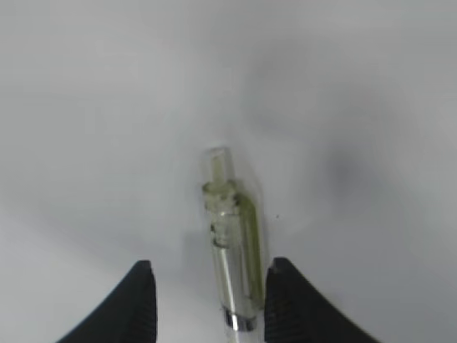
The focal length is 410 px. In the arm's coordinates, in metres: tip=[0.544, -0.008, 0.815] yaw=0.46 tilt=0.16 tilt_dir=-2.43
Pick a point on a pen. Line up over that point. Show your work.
Pen: at (236, 301)
Spot straight below the gripper: (213, 247)
Error right in the image ≈ 0.008 m
Error up in the image ≈ -0.020 m
Image right, in the arm's axes = (cos(yaw), sin(yaw)) = (cos(0.46), sin(0.46)) = (0.896, 0.444)
Image up, in the arm's axes = (-sin(yaw), cos(yaw)) = (-0.444, 0.896)
Move = error right × image right + error up × image up = 0.008 × (0.896, 0.444) + (-0.020) × (-0.444, 0.896) = (0.016, -0.014) m
Target = tip + move = (0.544, -0.008) + (0.016, -0.014) = (0.560, -0.022) m
Length of the move = √(0.016² + (-0.014)²) = 0.021 m
Lined up before the move (within 0.02 m)? 0.021 ≥ 0.02, so no
